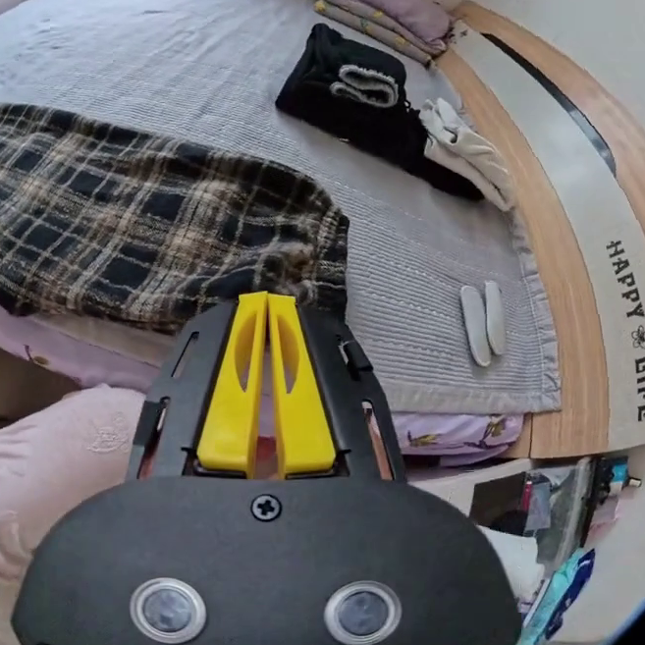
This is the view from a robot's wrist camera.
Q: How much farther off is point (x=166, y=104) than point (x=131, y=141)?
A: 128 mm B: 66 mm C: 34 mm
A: B
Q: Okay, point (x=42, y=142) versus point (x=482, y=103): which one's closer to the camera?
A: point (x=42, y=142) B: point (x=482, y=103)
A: A
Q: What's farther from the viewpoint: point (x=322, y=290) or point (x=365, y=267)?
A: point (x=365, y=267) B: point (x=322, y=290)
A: A
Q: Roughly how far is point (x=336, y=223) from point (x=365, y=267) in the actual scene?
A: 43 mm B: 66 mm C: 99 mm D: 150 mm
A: C
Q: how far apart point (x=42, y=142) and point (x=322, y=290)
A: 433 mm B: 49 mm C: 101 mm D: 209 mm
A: A
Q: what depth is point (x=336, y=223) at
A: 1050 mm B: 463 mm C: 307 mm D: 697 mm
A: C
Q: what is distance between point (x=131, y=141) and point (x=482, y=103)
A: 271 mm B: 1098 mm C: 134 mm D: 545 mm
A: B
